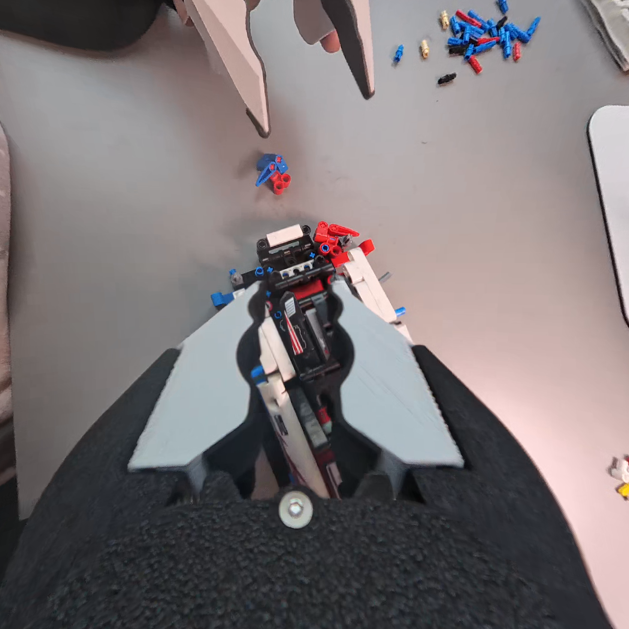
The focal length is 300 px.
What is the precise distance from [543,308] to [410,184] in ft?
0.51

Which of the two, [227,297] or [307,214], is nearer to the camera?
[227,297]

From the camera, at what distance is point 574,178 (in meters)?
0.29

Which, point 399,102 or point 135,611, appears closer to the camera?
point 135,611

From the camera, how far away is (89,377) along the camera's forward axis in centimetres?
19.1

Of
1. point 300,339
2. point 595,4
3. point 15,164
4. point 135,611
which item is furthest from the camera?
point 595,4

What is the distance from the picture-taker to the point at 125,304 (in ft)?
0.66

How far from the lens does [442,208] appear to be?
0.26m

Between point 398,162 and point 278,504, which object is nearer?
point 278,504

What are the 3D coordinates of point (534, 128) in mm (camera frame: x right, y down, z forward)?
(199, -171, 289)

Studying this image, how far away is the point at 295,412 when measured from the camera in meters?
0.17

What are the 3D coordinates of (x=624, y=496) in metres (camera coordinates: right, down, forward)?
(0.251, 0.148, 0.261)

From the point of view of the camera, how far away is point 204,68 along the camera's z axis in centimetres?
23.1

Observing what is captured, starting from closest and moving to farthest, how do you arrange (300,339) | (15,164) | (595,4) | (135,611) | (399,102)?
(135,611) < (300,339) < (15,164) < (399,102) < (595,4)

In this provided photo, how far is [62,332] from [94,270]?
0.150ft

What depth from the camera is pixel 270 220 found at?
0.23 metres

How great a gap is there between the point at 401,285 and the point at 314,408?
128 millimetres

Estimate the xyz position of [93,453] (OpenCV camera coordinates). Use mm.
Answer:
(-47, 29, 62)

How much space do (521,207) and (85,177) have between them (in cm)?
35.0

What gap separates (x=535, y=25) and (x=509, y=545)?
434 millimetres

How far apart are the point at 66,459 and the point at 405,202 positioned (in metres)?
0.26

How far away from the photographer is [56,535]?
49 mm

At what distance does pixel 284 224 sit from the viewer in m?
0.23
